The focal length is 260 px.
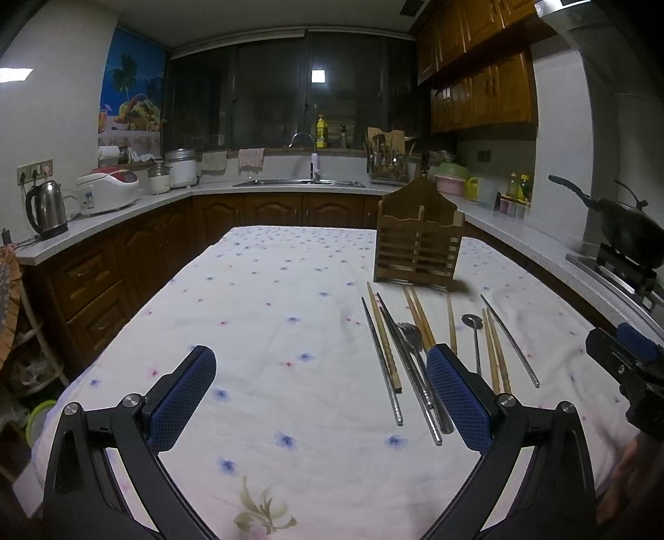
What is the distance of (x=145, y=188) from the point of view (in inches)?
53.93

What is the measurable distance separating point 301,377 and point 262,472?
10.5 cm

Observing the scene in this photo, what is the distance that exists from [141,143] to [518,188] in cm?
264.3

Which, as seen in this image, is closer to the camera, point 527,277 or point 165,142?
point 527,277

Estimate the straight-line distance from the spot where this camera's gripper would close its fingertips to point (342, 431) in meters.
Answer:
0.106

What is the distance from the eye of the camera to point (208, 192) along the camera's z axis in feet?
4.556

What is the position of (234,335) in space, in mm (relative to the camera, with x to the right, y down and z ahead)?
(-101, 74, 286)

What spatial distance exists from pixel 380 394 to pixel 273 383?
10.1 cm

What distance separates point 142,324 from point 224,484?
244 mm

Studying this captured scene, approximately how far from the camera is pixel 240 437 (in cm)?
16.8

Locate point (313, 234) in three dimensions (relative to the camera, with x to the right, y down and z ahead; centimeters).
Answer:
(-1.7, -10.2, 67.1)

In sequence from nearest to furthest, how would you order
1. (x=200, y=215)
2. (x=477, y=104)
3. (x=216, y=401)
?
(x=216, y=401) → (x=477, y=104) → (x=200, y=215)

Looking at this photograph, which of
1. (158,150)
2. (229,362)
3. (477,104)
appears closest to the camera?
(229,362)

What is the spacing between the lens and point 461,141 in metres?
1.698

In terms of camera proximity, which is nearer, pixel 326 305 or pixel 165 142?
pixel 326 305

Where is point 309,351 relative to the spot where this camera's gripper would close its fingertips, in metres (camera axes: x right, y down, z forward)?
(-0.011, 0.050, 0.140)

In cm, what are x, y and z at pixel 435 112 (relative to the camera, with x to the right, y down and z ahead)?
(89.5, -124.0, 154.3)

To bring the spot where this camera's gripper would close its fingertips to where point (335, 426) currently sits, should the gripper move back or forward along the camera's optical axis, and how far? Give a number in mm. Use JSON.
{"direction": "forward", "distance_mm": 53}

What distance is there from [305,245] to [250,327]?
317 millimetres

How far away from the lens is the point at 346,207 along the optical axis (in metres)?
1.404

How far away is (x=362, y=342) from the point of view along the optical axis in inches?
11.24

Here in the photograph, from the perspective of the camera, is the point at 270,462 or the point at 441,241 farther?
the point at 441,241

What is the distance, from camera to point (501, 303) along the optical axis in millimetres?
357

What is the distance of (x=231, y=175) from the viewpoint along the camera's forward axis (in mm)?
1841

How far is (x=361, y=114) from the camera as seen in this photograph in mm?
1773

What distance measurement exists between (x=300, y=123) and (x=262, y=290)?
6.216 ft

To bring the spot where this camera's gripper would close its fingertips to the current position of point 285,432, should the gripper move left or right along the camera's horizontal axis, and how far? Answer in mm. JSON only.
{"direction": "left", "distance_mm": 27}
